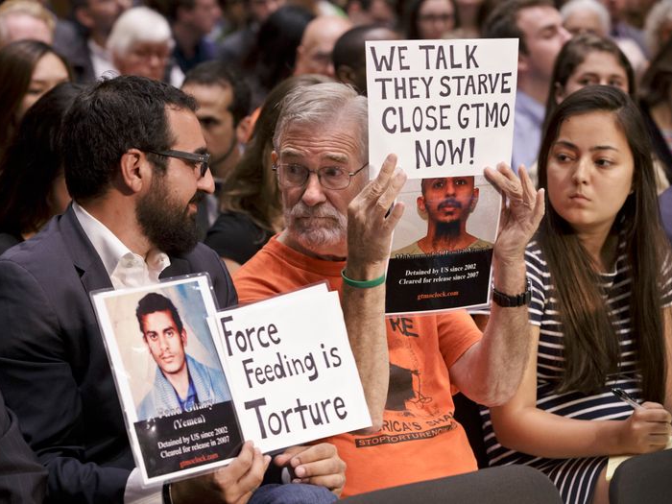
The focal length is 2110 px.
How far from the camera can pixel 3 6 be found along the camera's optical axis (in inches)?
508

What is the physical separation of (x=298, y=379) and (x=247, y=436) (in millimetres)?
266

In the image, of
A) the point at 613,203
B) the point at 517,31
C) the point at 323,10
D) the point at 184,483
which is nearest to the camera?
the point at 184,483

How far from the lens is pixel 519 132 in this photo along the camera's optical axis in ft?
39.3

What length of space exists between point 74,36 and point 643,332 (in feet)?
30.7

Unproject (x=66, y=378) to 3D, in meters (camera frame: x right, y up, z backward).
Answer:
(-0.64, -0.30, -5.03)

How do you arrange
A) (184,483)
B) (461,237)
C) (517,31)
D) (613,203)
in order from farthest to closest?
(517,31) > (613,203) > (461,237) > (184,483)

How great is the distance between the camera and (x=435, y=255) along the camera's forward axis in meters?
5.50

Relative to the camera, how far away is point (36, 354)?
500cm

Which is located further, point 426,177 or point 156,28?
point 156,28

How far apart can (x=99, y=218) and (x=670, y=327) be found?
2.39 m

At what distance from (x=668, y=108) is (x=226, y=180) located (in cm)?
355

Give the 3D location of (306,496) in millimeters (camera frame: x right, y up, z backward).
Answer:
(-68, -568, -4898)

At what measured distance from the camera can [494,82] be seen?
5.48 m

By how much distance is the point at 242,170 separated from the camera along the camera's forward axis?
847 centimetres

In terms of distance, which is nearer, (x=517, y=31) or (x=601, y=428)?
(x=601, y=428)

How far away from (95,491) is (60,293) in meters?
0.54

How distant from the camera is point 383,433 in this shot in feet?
19.1

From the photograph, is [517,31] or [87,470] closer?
[87,470]

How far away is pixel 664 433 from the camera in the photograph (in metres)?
6.04

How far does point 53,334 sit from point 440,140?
109cm

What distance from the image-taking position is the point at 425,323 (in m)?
6.18

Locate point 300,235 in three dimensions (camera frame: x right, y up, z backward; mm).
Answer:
(-101, 46, -5906)
